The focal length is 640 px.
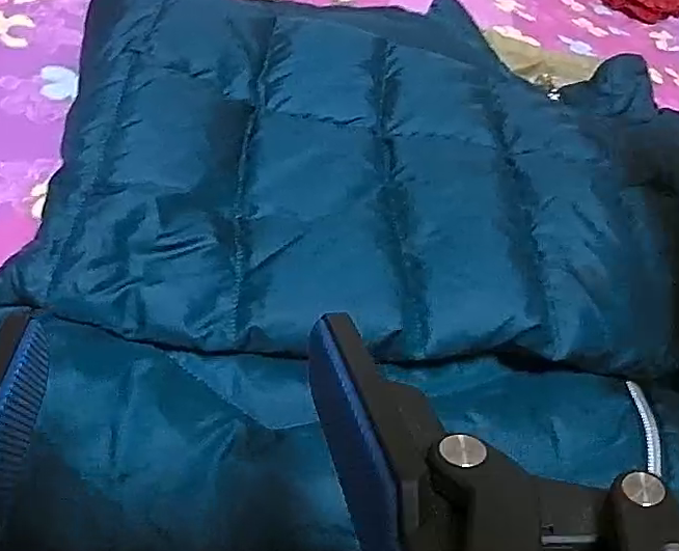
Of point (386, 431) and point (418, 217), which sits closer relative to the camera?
point (386, 431)

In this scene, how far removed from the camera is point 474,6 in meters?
0.535

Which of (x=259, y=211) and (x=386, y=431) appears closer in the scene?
(x=386, y=431)

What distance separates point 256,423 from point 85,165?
107 mm

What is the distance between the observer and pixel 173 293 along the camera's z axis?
199 millimetres

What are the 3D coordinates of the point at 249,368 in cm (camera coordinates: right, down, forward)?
(-2.8, 3.0, 20.3)

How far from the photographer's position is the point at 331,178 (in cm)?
24.7

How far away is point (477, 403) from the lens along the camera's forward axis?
0.734 feet

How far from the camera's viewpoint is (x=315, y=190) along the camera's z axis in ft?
0.790

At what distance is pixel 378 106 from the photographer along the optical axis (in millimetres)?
288

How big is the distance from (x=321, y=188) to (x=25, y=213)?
12.3 centimetres

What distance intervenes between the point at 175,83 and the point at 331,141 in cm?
6.9

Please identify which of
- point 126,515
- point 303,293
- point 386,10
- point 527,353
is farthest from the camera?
point 386,10

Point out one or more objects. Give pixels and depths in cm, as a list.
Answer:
- zipper (648, 423): 24.0 cm

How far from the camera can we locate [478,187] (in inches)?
10.35

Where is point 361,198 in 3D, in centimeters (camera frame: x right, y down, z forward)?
(0.9, -2.9, 24.4)

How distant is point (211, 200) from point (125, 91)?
5.8cm

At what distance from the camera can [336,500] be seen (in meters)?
0.183
